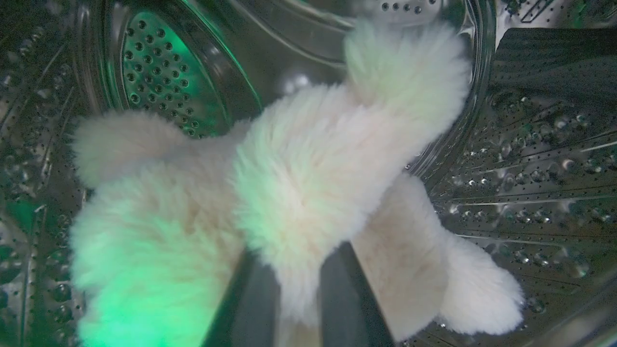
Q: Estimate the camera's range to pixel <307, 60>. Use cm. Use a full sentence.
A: From the lens, pixel <307, 60> is about 31.8 centimetres away.
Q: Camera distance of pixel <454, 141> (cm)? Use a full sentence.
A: The camera is separated from pixel <454, 141> by 36.1 centimetres.
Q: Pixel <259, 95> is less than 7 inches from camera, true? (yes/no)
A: no
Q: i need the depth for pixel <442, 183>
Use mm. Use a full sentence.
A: In this image, the depth of pixel <442, 183> is roughly 373 millimetres.
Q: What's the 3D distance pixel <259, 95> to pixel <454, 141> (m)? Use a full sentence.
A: The vector from pixel <259, 95> to pixel <454, 141> has a length of 0.306 metres.
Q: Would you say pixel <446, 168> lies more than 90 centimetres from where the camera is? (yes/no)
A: no
